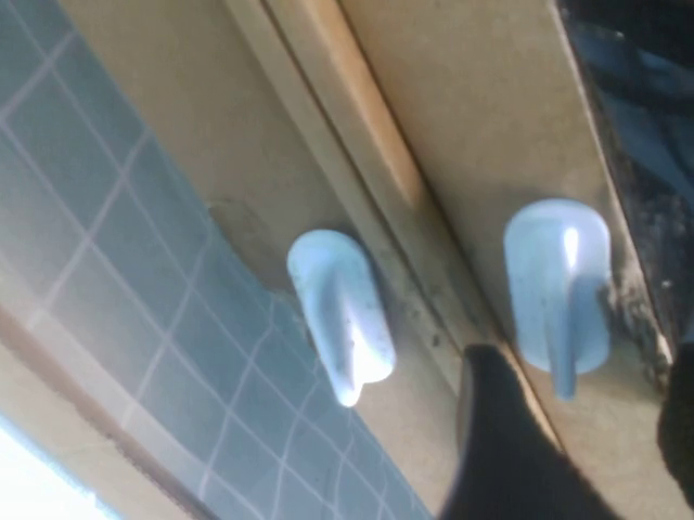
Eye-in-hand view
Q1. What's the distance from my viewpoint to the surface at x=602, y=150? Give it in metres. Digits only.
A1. 0.101

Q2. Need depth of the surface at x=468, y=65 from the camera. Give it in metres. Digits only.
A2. 0.096

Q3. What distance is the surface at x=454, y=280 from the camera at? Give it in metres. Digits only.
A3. 0.118

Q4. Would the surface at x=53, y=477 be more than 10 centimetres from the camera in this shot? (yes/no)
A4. Yes.

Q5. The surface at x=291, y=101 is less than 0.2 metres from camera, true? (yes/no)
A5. Yes.

